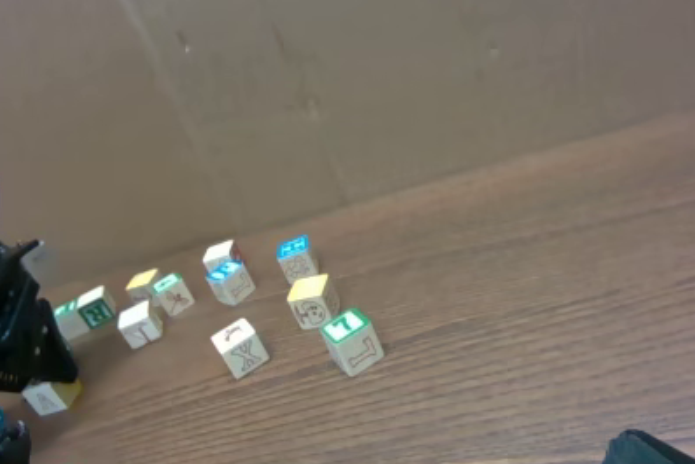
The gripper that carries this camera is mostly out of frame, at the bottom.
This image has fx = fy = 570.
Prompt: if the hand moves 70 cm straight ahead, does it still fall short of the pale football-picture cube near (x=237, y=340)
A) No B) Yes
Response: A

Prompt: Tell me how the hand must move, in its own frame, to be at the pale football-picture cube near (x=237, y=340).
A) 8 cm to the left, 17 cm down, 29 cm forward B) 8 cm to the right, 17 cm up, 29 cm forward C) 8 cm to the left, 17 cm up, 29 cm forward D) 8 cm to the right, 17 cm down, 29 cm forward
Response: A

